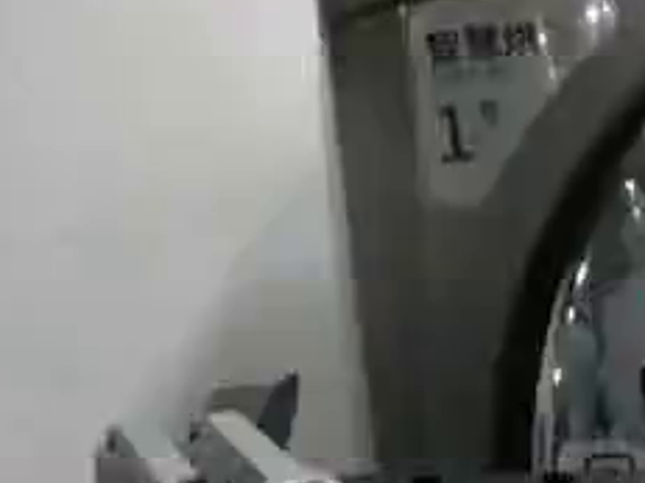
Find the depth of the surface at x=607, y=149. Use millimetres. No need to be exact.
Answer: Around 492 mm.
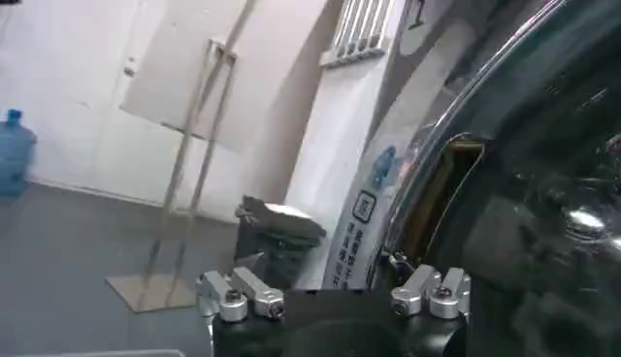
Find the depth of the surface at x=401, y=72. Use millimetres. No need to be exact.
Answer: Around 292 mm.
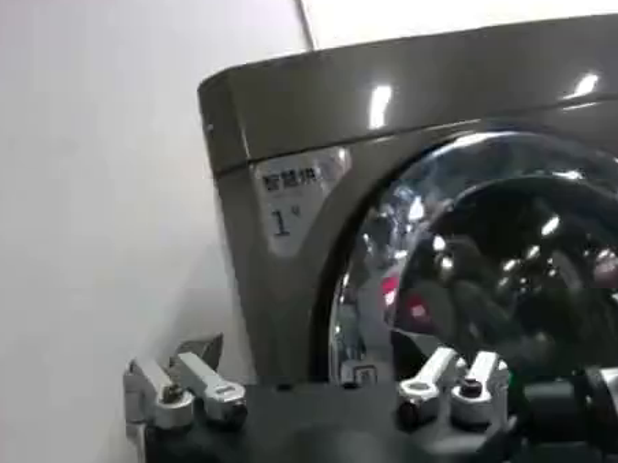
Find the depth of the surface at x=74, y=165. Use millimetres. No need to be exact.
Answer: Around 1108 mm.
